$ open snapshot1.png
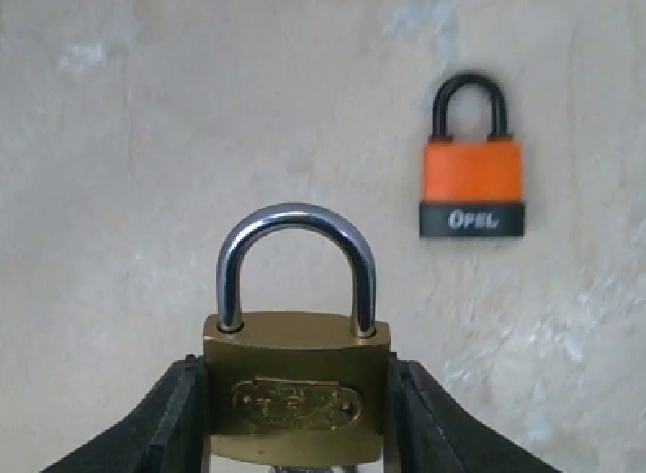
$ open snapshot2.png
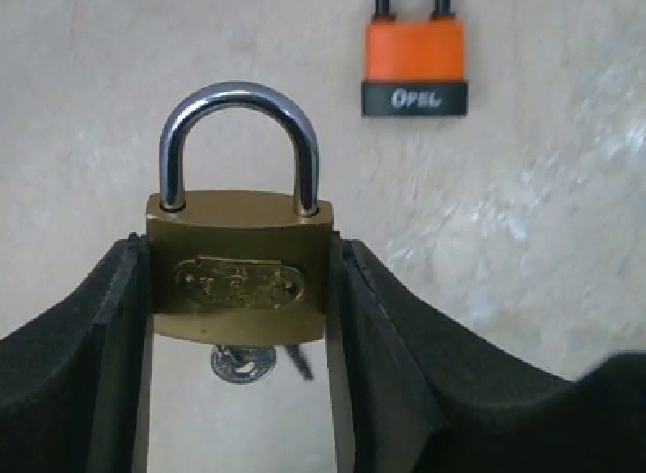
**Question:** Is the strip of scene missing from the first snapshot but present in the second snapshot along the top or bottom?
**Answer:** bottom

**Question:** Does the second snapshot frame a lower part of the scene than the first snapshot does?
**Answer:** yes

